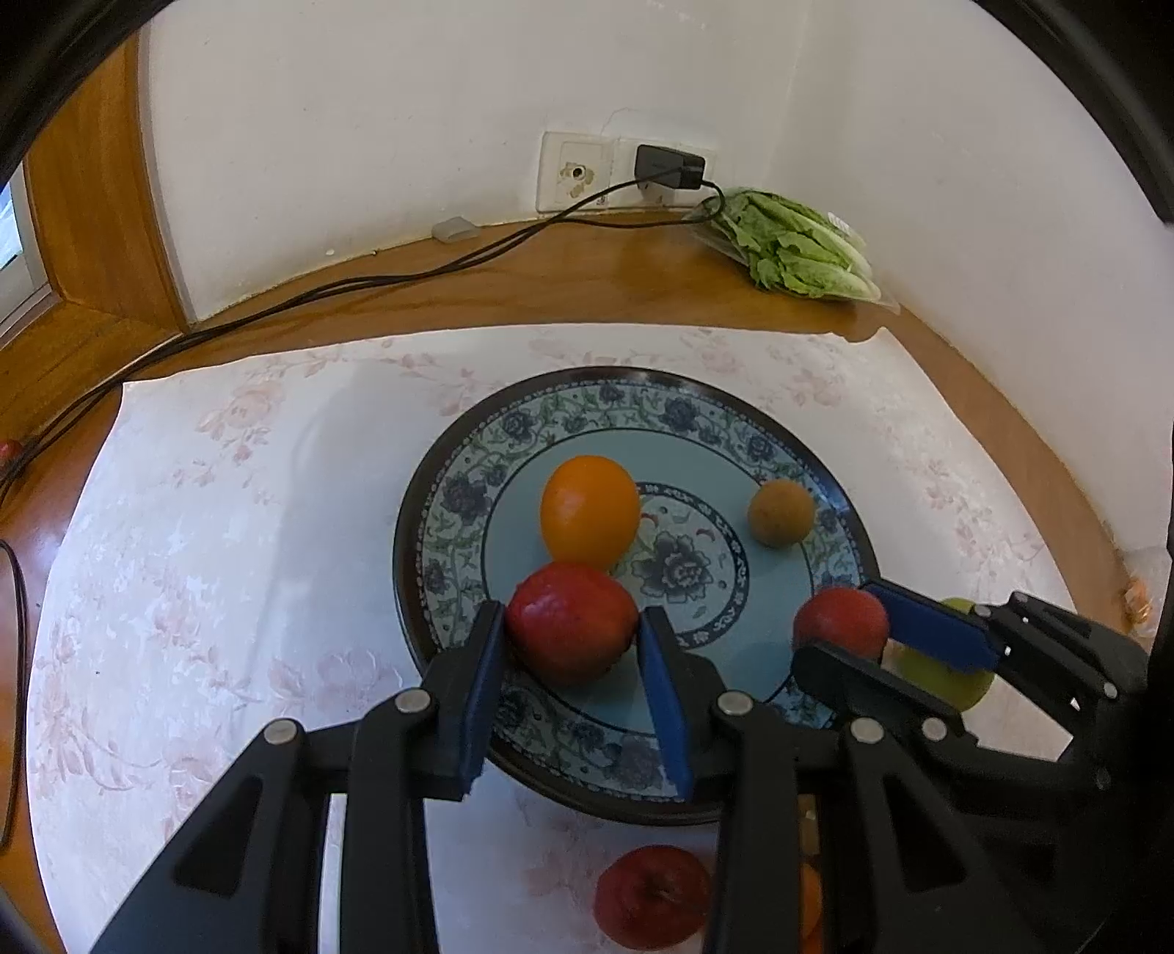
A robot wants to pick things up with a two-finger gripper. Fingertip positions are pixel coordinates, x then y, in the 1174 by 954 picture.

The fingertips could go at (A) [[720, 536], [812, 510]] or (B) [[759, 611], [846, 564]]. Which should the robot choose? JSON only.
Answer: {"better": "A", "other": "misses"}

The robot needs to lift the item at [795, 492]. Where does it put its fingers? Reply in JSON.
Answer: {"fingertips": [[720, 484], [825, 564]]}

